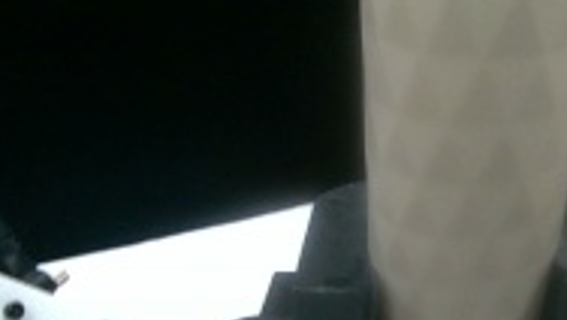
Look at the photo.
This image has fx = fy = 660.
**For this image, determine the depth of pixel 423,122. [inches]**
2.6 in

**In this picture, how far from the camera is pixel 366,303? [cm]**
7.8 cm

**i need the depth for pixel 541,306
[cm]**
8.0 cm

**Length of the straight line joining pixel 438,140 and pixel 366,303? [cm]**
2.4 cm

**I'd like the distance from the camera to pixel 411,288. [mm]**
77 mm

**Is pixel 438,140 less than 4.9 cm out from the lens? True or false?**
False

